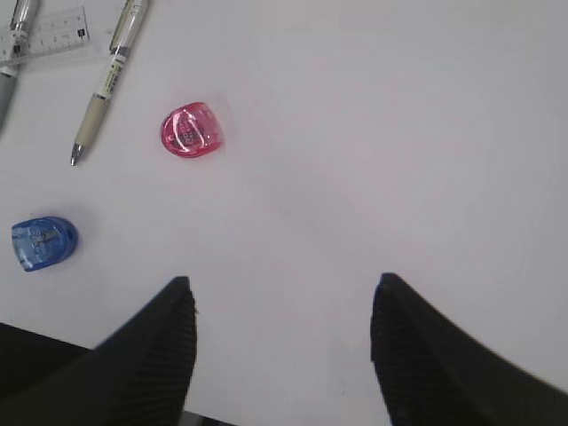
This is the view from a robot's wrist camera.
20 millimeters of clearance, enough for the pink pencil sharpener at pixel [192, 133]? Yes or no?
no

